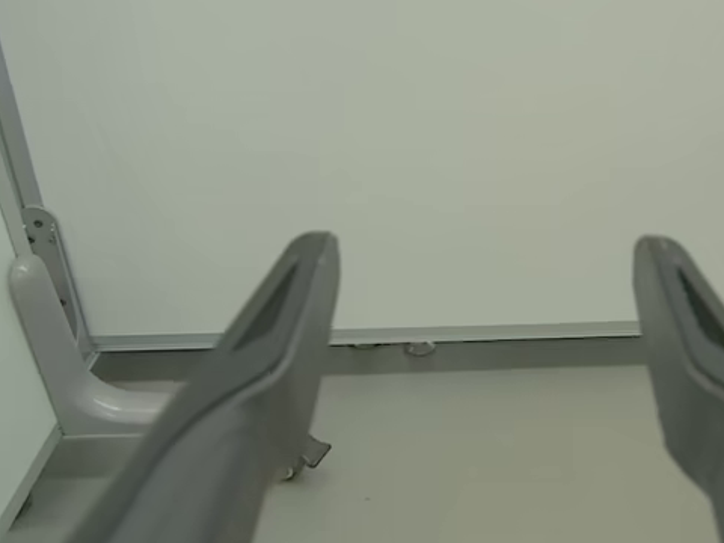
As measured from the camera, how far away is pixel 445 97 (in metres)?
0.690

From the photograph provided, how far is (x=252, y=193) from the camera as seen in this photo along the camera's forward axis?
29.76 inches

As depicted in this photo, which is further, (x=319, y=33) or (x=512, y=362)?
(x=512, y=362)

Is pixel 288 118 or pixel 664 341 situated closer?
pixel 664 341

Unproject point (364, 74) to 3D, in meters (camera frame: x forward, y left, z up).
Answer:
(0.682, -0.004, 0.184)

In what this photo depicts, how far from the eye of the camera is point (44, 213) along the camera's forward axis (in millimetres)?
775

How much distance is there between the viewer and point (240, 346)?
0.284 ft

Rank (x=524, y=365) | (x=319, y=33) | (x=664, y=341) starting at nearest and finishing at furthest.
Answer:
(x=664, y=341) → (x=319, y=33) → (x=524, y=365)

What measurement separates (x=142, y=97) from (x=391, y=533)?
0.467m

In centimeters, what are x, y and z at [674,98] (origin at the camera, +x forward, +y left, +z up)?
(67.5, -30.4, 16.8)

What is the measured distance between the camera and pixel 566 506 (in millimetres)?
711

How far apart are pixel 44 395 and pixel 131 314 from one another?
0.468ft

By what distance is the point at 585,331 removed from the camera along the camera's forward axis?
825mm

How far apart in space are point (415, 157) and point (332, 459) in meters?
0.324

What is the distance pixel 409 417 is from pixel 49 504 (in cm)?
36.6

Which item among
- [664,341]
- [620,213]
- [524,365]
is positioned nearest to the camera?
[664,341]

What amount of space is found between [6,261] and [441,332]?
0.431 meters

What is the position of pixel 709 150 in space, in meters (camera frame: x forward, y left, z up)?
(0.700, -0.351, 0.122)

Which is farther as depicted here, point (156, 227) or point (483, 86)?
point (156, 227)

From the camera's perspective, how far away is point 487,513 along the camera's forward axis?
0.716m

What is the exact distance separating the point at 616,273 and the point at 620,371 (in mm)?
142

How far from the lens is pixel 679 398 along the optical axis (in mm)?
84

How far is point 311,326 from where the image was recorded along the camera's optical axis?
91mm
